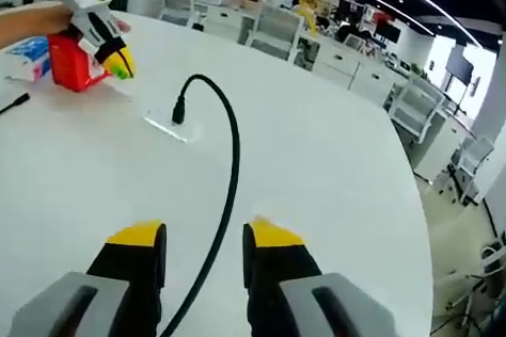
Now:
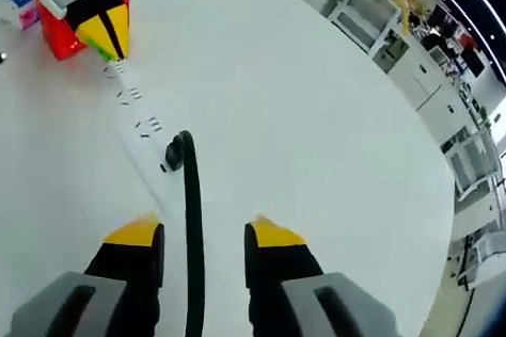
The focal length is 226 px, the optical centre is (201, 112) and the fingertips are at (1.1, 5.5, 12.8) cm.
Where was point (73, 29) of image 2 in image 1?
[100, 62]
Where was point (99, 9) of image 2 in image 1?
[116, 48]
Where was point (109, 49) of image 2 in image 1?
[126, 70]
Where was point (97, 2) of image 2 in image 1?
[114, 45]
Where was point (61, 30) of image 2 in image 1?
[79, 70]
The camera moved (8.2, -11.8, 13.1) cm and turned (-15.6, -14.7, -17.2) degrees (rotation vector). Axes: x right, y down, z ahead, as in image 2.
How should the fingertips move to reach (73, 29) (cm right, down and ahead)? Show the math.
Match in image 1: (100, 62)
Lens distortion: too large to triangulate
Estimated depth ≈ 15.9 cm
Right of the camera ≈ -10.9 cm
Down from the camera ≈ -7.0 cm
Offset = (right, down, depth) - fingertips = (-10.9, -7.0, 15.9) - (1.1, 5.5, 12.8) = (-12.0, -12.5, 3.1) cm
Between the fingers? no
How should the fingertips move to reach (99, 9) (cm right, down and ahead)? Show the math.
Match in image 1: (116, 48)
Lens distortion: significant, but it mostly cancels in the depth
Without the rotation = (116, 48) rotated by (15.6, 14.7, 17.2) degrees = (204, -36)
Shift in x = 204 - 99 = 105 px
Pixels from centre = 204 - 201 = 3 px
Depth = (focal length * move right - pixels from centre * move ahead) / shift = (226 * 8.2 - 3 * 13.1) / 105 = (1853.2 - 39.3) / 105 = 1813.9 / 105 = 17.3 cm
Right of the camera ≈ -9.2 cm
Down from the camera ≈ -9.3 cm
Offset = (right, down, depth) - fingertips = (-9.2, -9.3, 17.3) - (1.1, 5.5, 12.8) = (-10.3, -14.8, 4.5) cm
Between the fingers? no
